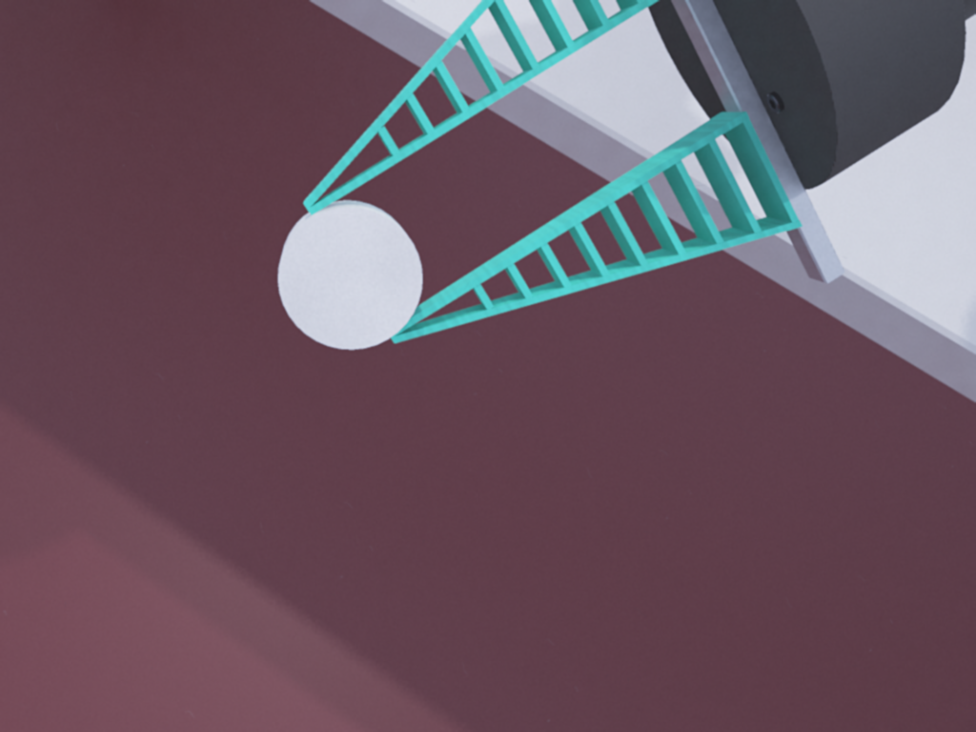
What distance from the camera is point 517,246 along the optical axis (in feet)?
0.802

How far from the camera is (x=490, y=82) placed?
231mm

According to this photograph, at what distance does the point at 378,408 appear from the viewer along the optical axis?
1.026 m

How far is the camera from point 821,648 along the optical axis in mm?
979

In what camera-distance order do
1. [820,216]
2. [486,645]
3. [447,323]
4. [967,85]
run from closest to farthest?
[447,323] < [820,216] < [967,85] < [486,645]

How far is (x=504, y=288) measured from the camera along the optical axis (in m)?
1.104

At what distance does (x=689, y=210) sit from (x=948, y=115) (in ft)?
0.853

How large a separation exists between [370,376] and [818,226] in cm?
81.6

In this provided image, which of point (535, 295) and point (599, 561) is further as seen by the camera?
point (599, 561)

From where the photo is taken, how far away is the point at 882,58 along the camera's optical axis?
20.7 cm

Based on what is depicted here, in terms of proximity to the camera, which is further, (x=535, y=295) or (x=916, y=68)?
(x=535, y=295)

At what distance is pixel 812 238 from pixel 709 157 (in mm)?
34

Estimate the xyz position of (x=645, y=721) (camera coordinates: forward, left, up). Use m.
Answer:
(0.929, -0.145, -0.327)

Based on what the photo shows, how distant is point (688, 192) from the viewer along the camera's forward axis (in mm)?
241

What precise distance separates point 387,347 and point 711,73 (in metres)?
0.830

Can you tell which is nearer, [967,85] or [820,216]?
[820,216]

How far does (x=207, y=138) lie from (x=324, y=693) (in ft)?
2.033

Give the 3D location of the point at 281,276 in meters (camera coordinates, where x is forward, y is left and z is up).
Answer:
(0.226, 0.046, 0.020)

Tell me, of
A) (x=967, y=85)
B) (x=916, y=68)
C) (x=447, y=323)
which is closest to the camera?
(x=916, y=68)

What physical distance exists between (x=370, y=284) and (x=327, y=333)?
0.58 inches

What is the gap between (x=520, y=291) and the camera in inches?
9.58

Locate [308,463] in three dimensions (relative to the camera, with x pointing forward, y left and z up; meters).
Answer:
(0.992, 0.176, -0.096)

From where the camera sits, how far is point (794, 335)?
112.6 cm
